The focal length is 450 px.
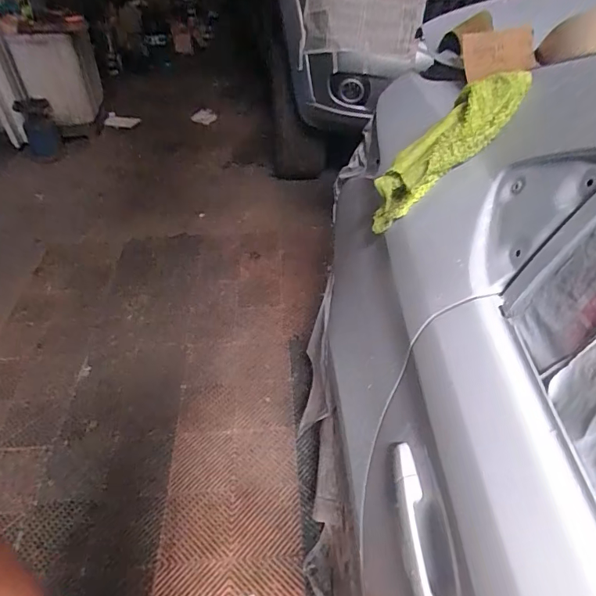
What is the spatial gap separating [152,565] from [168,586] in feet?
0.237

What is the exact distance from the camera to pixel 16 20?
1672 mm

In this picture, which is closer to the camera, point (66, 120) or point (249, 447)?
point (249, 447)

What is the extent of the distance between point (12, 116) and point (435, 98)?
2113 mm

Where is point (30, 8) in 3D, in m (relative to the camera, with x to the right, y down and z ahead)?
(-0.929, -1.002, 1.569)

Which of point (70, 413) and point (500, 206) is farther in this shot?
point (70, 413)

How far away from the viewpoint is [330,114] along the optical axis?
1.883 meters

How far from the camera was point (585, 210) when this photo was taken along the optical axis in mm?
421

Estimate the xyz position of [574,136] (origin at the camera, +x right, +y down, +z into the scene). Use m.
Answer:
(0.285, -0.166, 0.466)

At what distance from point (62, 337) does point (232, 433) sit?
856 mm

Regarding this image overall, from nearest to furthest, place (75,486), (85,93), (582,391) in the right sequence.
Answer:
(582,391), (75,486), (85,93)

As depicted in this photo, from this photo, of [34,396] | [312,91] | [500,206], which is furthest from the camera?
[312,91]

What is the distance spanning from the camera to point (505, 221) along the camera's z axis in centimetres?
52.5

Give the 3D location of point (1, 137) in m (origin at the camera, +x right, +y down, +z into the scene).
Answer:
(-1.541, -0.835, 2.349)

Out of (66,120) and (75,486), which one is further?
(66,120)

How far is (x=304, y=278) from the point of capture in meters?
2.042

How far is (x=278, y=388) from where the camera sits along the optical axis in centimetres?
165.3

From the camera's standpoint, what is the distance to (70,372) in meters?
1.687

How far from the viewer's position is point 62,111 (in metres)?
2.325

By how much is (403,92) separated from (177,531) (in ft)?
4.196

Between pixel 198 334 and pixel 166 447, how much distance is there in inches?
21.12

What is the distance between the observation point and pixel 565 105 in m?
0.496

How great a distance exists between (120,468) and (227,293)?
33.93 inches
